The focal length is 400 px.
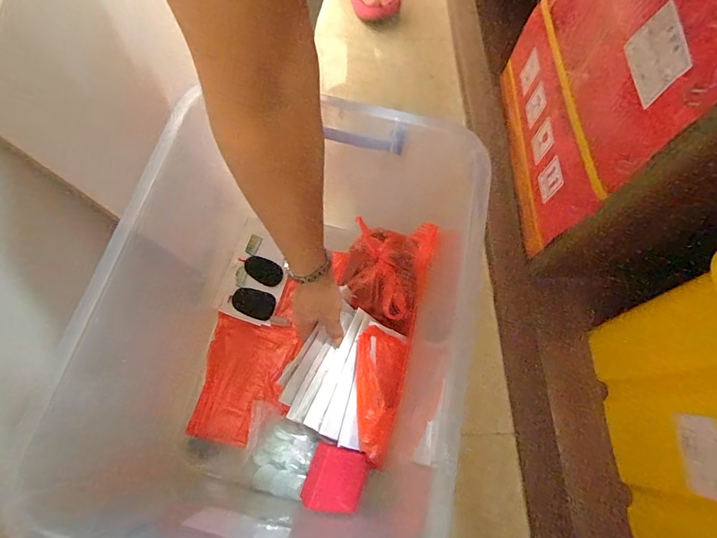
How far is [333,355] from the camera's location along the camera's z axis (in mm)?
523

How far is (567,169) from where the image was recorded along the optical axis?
45.6 cm

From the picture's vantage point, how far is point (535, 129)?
1.753 feet

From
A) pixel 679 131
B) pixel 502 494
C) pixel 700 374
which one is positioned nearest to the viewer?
pixel 679 131

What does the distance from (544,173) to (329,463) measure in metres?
0.45

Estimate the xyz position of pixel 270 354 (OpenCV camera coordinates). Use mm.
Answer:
(-127, 123, 578)

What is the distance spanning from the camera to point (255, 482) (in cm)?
51.5

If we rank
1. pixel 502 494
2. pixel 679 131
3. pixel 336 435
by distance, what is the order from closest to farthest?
pixel 679 131 → pixel 336 435 → pixel 502 494

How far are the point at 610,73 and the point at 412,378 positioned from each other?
390 millimetres

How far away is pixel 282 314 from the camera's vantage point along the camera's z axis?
23.57 inches

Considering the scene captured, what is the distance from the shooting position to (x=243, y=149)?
0.936 feet

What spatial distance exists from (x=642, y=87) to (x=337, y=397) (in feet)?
1.47

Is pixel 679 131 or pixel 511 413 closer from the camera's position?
pixel 679 131

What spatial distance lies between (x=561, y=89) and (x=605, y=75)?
3.19 inches

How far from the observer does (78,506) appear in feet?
1.44

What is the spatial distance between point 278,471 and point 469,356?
0.928 feet

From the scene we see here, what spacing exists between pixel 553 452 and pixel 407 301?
0.822 ft

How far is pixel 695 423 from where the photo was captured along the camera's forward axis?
350 mm

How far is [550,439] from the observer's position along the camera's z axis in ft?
1.60

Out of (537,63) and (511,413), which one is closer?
(537,63)

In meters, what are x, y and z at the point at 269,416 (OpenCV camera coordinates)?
(-0.120, 0.199, 0.542)

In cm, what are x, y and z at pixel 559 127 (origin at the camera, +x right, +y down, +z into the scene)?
(23.6, -16.6, 47.1)

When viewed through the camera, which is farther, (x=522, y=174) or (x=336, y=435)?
(x=522, y=174)
